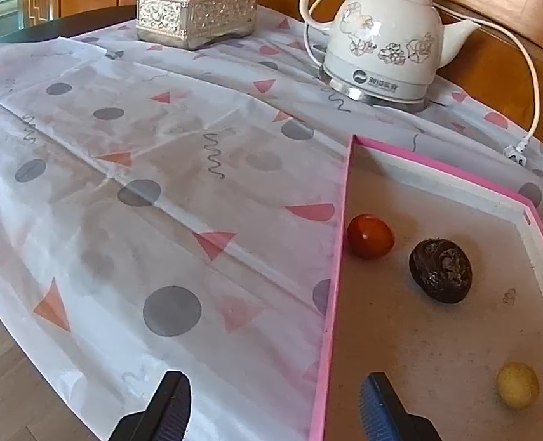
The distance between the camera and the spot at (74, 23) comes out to 619 millimeters.
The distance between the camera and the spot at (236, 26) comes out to 582 millimeters.
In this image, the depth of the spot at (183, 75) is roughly 450 millimeters.
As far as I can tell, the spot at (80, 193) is 255 millimeters from the camera.
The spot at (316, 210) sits 284 millimeters from the camera.
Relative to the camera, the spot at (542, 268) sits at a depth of 270 millimeters.
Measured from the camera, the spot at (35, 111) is 344 millimeters away.
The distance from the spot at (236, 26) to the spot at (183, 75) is 197 millimeters.
